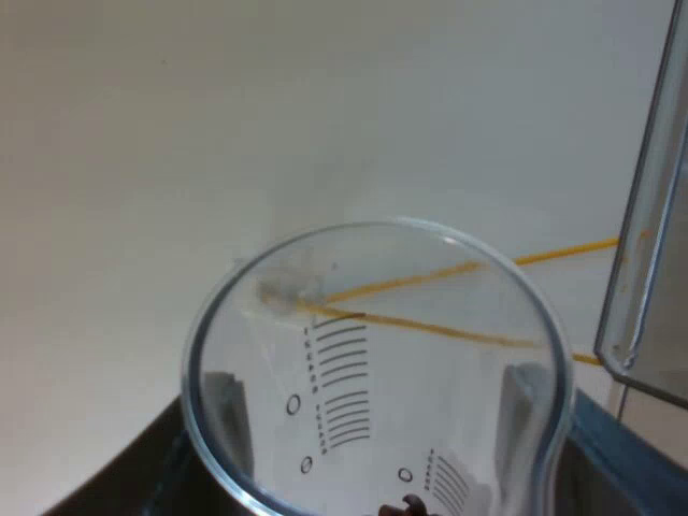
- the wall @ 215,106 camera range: 75.9 centimeters
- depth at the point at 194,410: 9.9 centimeters
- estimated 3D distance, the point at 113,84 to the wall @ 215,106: 11.1 centimeters
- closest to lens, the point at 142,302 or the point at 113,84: The point at 113,84
